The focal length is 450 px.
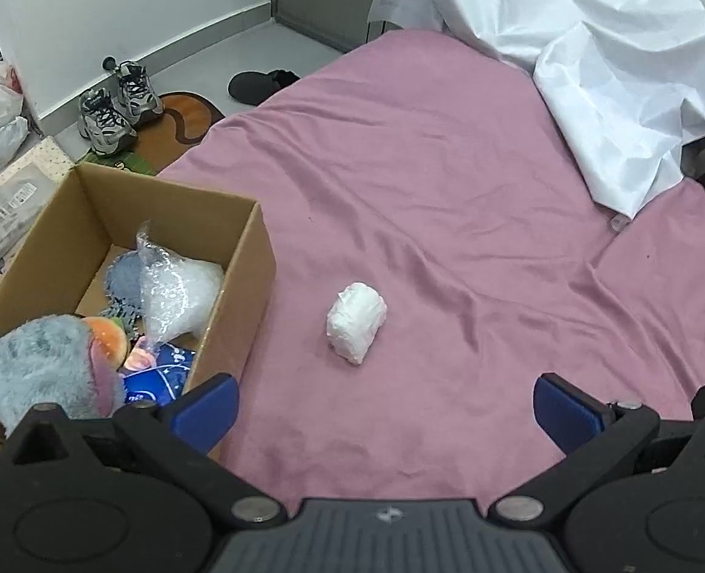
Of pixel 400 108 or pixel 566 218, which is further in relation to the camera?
pixel 400 108

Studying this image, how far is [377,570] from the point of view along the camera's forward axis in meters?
0.05

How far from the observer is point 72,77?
1006 mm

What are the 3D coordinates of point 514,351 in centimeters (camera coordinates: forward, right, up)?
(31.7, 11.9, -4.9)

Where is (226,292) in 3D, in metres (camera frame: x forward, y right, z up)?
(0.233, -0.067, -0.003)

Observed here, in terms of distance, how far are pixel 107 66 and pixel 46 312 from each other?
1.12m

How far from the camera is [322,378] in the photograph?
0.30 metres

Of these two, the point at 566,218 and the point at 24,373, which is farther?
the point at 566,218

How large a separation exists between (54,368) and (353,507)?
0.674ft

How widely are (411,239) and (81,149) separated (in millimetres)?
1075

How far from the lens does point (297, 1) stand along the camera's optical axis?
1317 millimetres

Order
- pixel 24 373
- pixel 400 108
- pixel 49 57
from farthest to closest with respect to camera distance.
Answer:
pixel 49 57 > pixel 400 108 > pixel 24 373

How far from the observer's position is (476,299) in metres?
0.33

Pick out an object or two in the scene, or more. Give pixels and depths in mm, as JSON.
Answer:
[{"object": "blue packet", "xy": [157, 377], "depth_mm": 269}, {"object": "bubble-wrap bag", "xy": [174, 289], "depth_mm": 275}, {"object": "grey-blue plush", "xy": [42, 368], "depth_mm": 194}, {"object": "crumpled white sheet", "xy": [574, 23], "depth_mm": 512}, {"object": "cardboard box", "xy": [248, 253], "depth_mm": 257}]

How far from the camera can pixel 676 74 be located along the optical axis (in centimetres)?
47.0

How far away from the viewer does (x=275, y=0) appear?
1.37 m

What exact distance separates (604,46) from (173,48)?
4.051 feet

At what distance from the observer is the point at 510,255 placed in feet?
1.20
